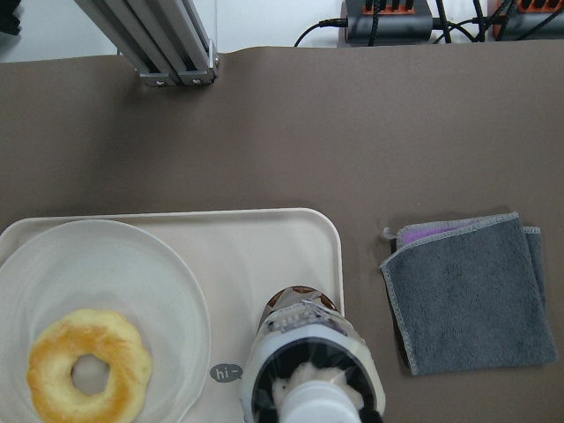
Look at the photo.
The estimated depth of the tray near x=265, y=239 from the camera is 365 millimetres.
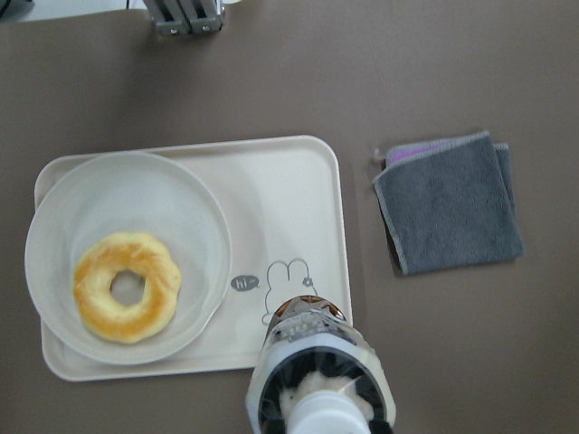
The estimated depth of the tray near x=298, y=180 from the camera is 430 millimetres.
